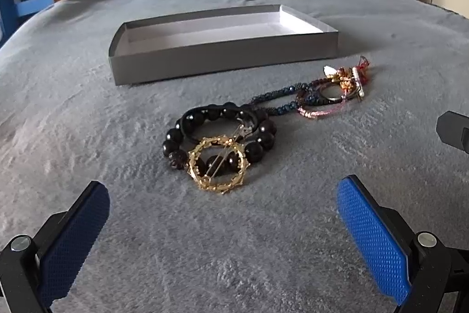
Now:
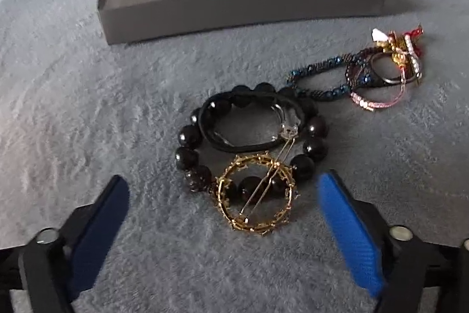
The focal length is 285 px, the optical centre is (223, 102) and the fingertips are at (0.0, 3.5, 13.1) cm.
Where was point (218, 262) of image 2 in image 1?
[189, 210]
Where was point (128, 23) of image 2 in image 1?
[132, 67]
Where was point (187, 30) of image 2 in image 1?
[177, 75]
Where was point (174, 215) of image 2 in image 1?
[159, 183]
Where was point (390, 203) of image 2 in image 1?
[325, 173]
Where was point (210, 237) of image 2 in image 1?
[184, 195]
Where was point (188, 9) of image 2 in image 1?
[178, 56]
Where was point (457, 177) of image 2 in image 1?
[392, 157]
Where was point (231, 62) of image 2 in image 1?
[208, 94]
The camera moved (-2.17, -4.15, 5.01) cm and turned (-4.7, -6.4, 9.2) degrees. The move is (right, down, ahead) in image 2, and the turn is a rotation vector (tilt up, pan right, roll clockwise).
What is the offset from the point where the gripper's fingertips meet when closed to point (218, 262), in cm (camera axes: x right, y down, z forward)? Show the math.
In image 1: (189, 210)
Lens distortion: too large to triangulate
Depth ~ 13.0 cm
Right of the camera ~ -0.3 cm
Down from the camera ~ 8.3 cm
From the fingertips = (right, down, depth) - fingertips = (-0.3, 8.3, 13.0) - (0.0, 3.5, 13.1) = (-0.3, 4.8, -0.1) cm
Would closing now pinch that exact spot? no
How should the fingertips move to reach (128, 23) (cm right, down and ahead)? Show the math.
In image 1: (132, 67)
Lens distortion: too large to triangulate
Depth ~ 23.2 cm
Right of the camera ~ -8.3 cm
Down from the camera ~ -6.9 cm
From the fingertips = (right, down, depth) - fingertips = (-8.3, -6.9, 23.2) - (0.0, 3.5, 13.1) = (-8.3, -10.4, 10.1) cm
Would closing now pinch that exact spot? no
